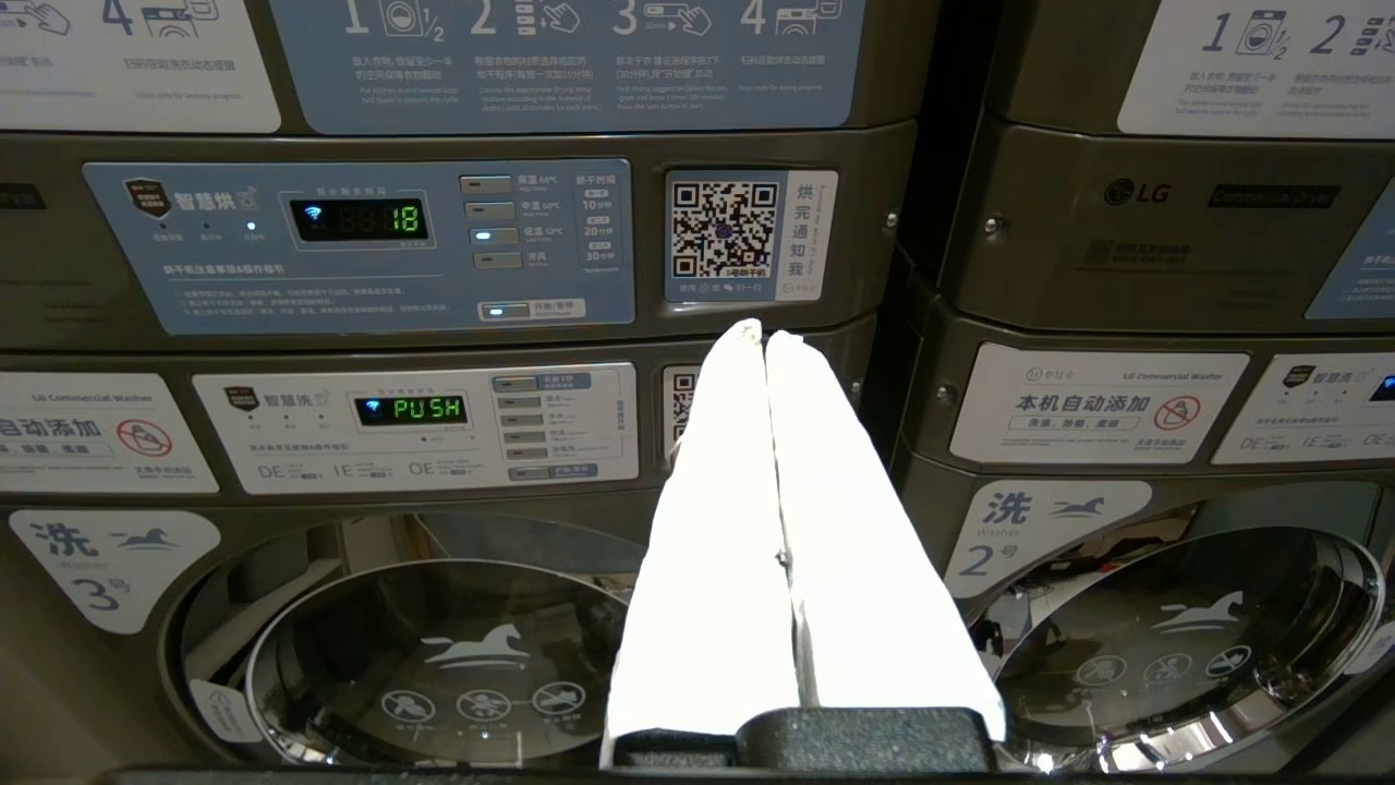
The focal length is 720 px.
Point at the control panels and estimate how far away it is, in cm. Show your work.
Pixel: (360, 245)
Edges: (119, 248), (632, 245)
Apparent size = √((632 - 119)² + (248 - 245)²) = 513 px
Real size ≈ 27.9 cm
Distance from the camera = focal length × real size / apparent size = 720 × 27.9 / 513 = 39.2 cm
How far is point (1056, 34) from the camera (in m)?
0.381
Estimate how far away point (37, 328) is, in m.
0.420
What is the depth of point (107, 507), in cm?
51.0
